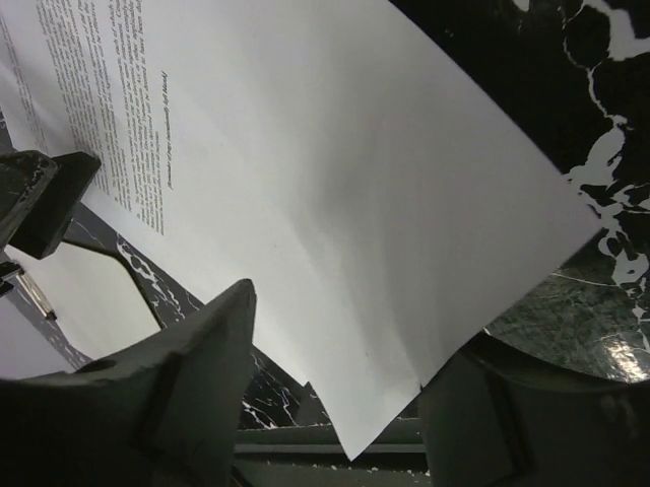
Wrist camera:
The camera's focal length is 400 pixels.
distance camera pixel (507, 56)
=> 106 mm
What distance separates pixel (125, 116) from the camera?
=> 214 mm
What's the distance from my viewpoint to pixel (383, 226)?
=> 161 mm
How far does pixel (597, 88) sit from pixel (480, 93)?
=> 29 mm
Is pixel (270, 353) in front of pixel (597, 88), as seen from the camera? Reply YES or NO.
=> NO
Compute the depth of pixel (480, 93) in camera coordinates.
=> 115 mm
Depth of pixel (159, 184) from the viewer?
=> 233 mm
